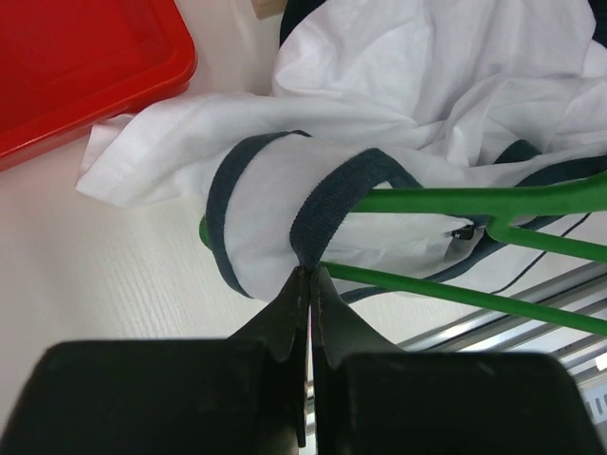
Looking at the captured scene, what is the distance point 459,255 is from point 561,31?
0.161 m

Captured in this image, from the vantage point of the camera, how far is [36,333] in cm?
30.9

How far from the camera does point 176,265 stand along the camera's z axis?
318mm

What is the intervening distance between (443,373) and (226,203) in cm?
14.1

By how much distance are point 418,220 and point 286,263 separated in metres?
0.097

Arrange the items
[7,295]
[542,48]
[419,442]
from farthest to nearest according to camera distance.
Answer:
[7,295] > [542,48] > [419,442]

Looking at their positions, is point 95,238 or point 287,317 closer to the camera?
point 287,317

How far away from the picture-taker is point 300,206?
0.476 ft

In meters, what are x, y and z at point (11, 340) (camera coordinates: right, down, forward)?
(-0.248, 0.094, 0.307)

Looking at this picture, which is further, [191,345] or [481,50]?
[481,50]

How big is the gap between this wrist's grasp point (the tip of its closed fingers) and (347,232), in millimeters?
70

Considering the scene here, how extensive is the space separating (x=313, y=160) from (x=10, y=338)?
319mm

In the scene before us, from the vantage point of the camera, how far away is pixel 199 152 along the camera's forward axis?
0.264 metres

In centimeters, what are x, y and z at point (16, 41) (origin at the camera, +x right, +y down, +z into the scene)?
(-23.0, -14.7, 28.9)

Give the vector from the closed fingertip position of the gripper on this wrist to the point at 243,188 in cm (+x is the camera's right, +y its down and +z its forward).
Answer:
(-2.9, -3.6, 1.1)

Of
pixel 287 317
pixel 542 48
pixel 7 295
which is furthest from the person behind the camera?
pixel 7 295

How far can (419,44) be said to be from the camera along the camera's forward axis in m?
0.260

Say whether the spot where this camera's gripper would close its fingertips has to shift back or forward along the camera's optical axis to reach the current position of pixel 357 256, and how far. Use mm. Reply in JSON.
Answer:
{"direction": "forward", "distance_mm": 96}

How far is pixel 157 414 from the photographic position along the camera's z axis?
0.100 feet

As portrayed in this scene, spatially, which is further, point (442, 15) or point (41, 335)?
point (41, 335)

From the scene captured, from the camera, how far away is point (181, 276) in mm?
319

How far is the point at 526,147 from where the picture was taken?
0.888 feet

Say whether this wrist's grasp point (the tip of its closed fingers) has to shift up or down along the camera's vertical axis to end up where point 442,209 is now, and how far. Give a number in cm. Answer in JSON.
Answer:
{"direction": "up", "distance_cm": 2.6}

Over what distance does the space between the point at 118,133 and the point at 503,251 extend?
308mm

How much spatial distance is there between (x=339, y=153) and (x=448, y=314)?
25.7 centimetres

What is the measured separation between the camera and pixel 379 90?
0.277 meters

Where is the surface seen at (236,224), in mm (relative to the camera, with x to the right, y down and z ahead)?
(-31, -2, 161)
